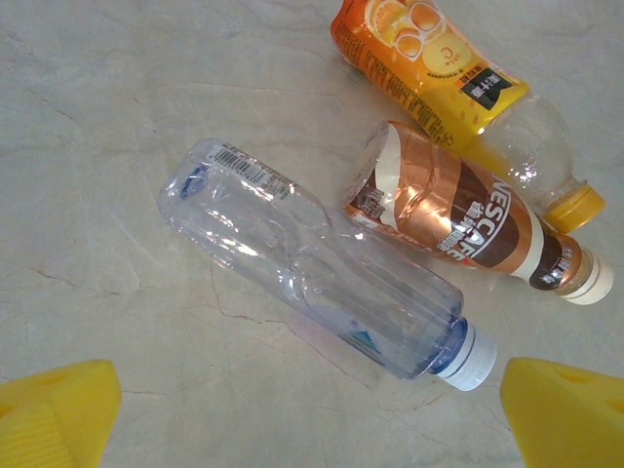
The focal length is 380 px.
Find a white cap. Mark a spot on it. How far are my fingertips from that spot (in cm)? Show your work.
Where the fingertips would meet: pixel (309, 380), depth ≈ 9.3 cm
White cap: pixel (468, 360), depth ≈ 18.1 cm
Forward = object depth − fingertip depth = 18.1 − 9.3 = 8.8 cm
Right of the fingertips ≈ 7.6 cm
Down from the fingertips ≈ 2.4 cm
Distance = √(forward² + right² + down²) = √(8.8² + 7.6² + 2.4²) = 11.9 cm
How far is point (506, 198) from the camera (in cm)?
19.8
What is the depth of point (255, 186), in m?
0.18
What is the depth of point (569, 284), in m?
0.22
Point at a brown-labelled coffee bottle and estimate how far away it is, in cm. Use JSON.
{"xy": [478, 229], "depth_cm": 19.5}
